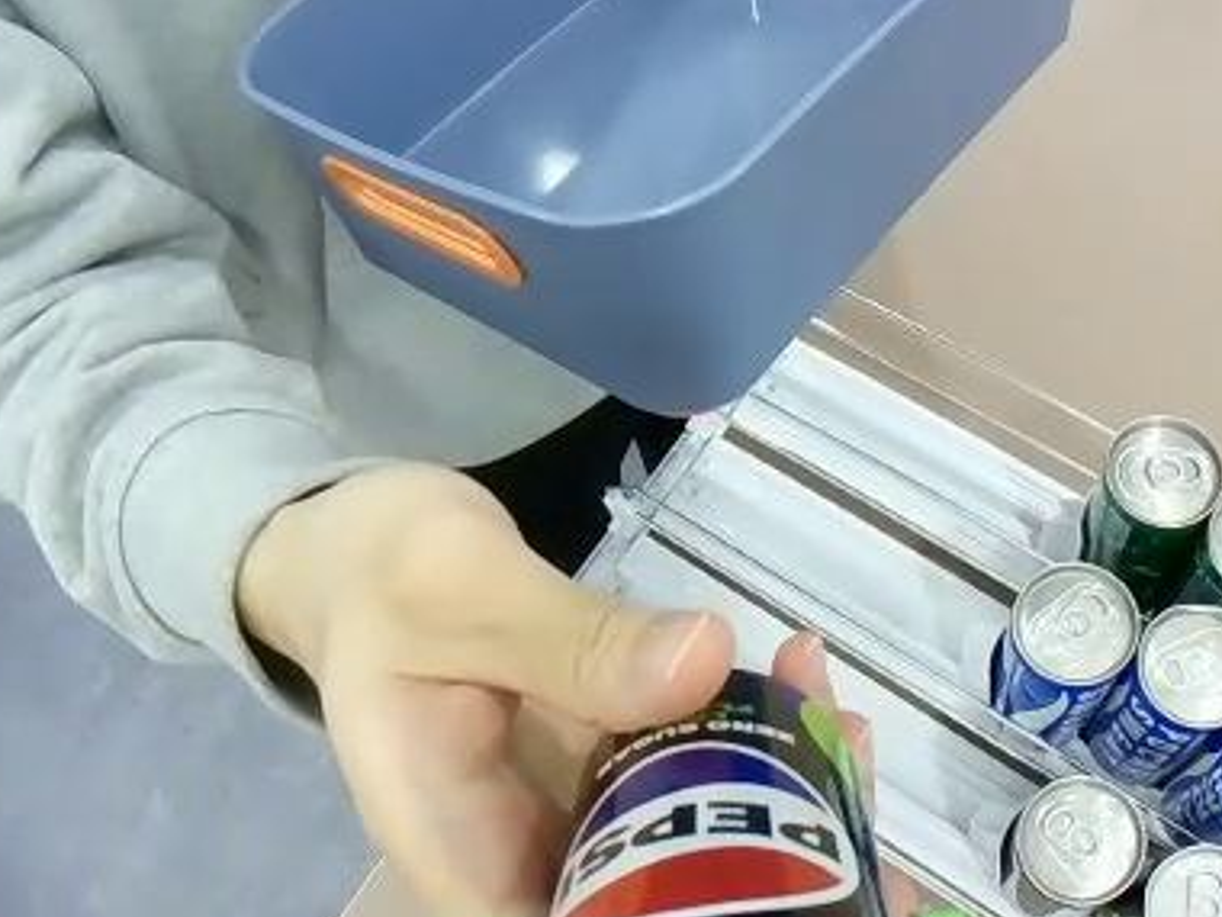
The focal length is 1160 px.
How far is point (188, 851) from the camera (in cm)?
155.2
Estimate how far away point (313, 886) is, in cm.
151.2
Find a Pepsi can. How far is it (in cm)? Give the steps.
Position in the image: (1069, 638)
Edge pixels: (1011, 622), (1118, 676)
Size in the image = sqrt((1118 - 1011)**2 + (676 - 622)**2) = 120 px
True size ~ 4.8 cm
Distance = focal length * true size / size in the image = 1160 * 4.8 / 120 = 46.4 cm
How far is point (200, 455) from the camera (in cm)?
30.2
